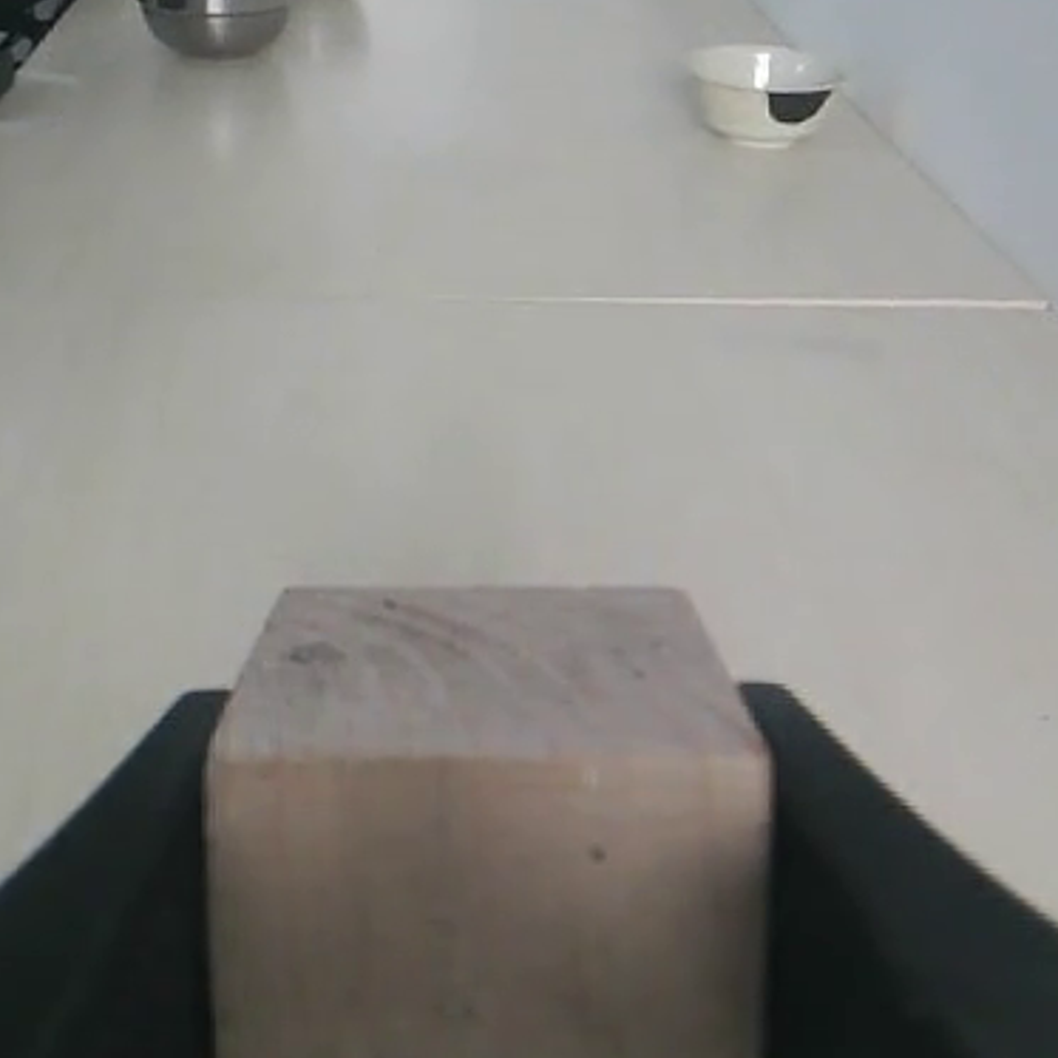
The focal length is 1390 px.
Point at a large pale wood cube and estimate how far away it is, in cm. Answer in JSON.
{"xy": [492, 809], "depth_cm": 9.7}
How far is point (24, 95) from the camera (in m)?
1.137
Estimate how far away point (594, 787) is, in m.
0.096
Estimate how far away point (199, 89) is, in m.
1.165
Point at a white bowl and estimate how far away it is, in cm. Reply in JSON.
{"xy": [764, 95], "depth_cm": 105.2}
